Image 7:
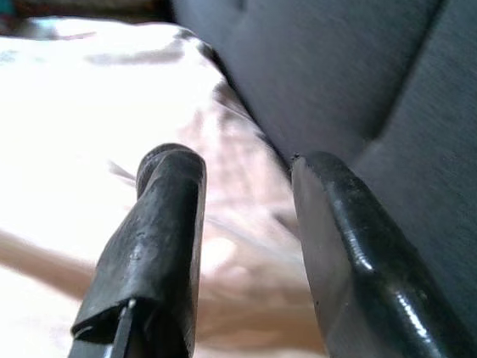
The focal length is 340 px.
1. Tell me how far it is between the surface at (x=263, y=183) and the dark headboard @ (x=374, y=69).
11.4 centimetres
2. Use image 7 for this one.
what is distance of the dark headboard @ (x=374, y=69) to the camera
19.8 centimetres
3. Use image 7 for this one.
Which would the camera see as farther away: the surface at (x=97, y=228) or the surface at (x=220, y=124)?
the surface at (x=220, y=124)
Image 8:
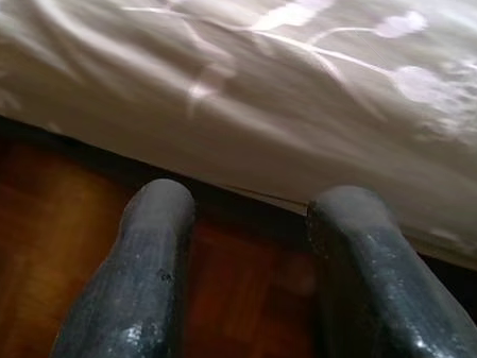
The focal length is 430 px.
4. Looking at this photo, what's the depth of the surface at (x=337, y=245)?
8.1 centimetres
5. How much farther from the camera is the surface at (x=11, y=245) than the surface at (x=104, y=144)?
49.4 centimetres
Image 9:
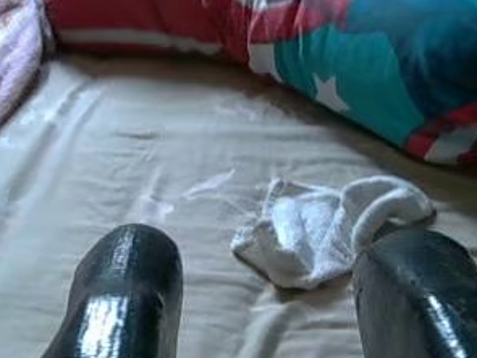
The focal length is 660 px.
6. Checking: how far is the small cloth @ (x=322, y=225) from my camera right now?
69.9 centimetres
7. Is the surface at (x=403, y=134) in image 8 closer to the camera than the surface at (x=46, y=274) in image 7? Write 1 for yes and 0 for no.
0
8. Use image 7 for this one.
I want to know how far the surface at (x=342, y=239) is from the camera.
6.2 centimetres
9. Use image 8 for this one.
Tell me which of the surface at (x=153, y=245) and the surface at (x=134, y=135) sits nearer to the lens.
the surface at (x=153, y=245)
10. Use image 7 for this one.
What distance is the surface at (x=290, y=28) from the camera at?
27.3 centimetres
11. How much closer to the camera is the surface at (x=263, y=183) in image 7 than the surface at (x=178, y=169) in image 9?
56.6 centimetres
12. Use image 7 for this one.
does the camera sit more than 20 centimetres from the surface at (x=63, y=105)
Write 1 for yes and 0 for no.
1
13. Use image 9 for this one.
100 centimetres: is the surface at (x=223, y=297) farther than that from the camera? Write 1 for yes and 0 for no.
0
